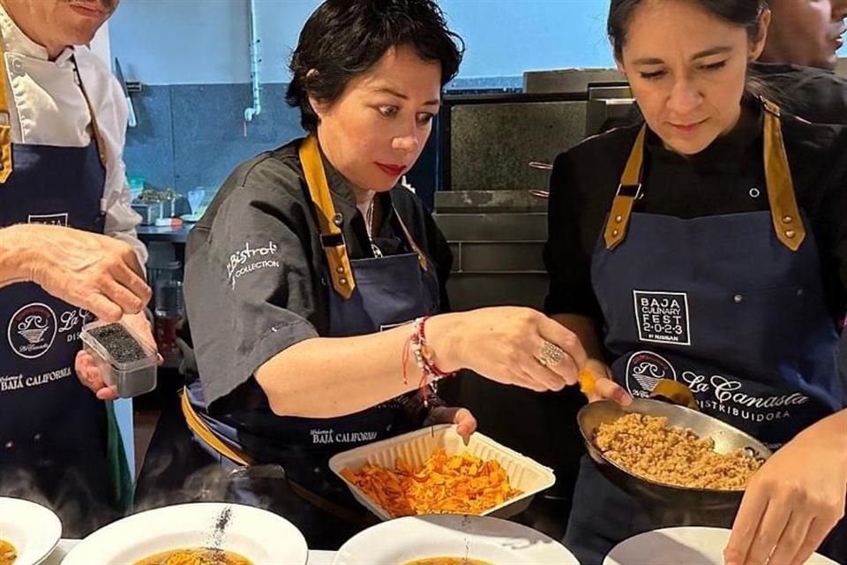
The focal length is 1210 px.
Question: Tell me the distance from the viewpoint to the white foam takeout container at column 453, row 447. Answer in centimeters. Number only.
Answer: 143.0

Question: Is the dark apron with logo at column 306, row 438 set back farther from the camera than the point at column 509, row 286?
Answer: no

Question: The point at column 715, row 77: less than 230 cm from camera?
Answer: yes

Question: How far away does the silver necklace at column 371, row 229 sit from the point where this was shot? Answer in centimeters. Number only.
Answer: 152.8

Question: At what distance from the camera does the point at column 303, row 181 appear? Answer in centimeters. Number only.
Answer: 142.8

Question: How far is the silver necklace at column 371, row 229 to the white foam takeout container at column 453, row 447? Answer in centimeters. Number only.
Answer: 29.6

